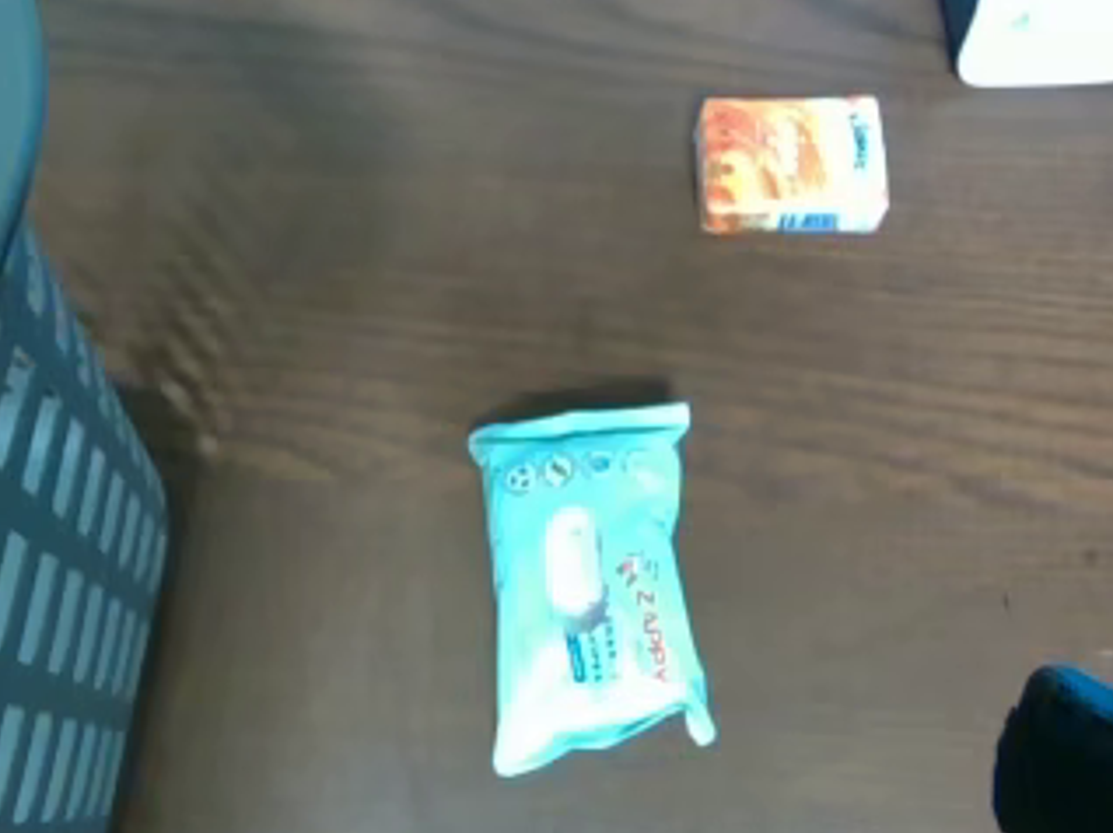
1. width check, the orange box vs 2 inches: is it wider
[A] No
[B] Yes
B
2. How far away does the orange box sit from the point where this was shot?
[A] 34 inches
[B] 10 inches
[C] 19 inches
C
